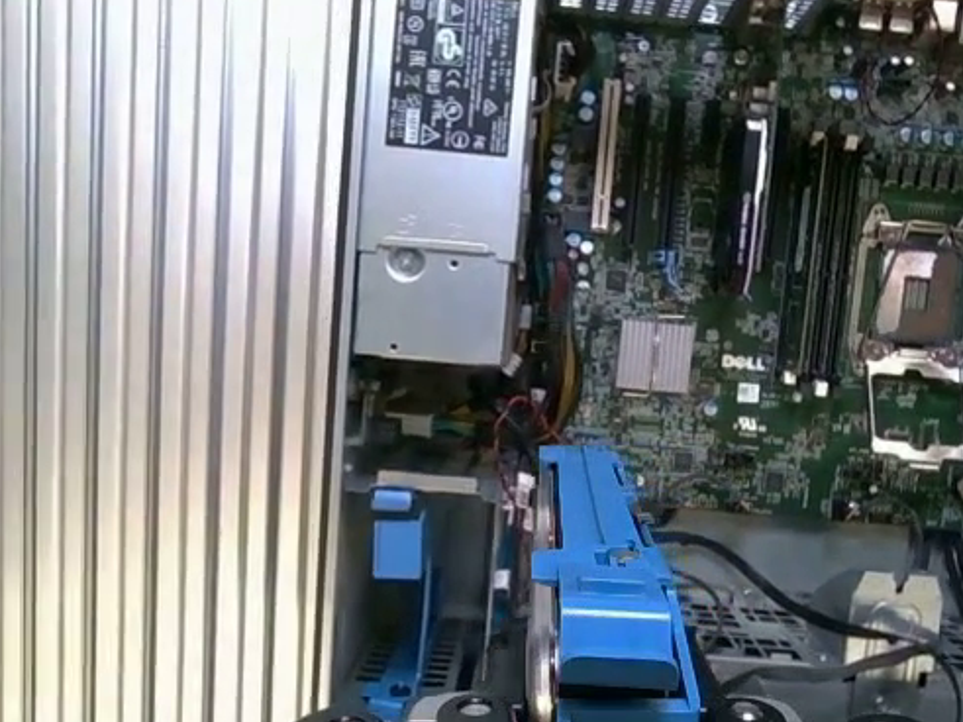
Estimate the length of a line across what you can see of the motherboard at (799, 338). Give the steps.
True span ≈ 29.2 cm
Endpoints: (786, 512), (822, 31)
Span in the image = √((822 - 786)² + (512 - 31)²) = 482 px
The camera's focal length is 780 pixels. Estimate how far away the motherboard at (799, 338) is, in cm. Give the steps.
Depth = focal length · true span / span in the image = 780 · 29.2 / 482 = 47.3 cm
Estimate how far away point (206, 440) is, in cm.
51.7
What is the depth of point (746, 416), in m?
0.485
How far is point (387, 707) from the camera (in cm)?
36.9
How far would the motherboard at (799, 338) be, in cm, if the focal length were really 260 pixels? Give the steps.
Depth = focal length · true span / span in the image = 260 · 29.2 / 482 = 15.8 cm
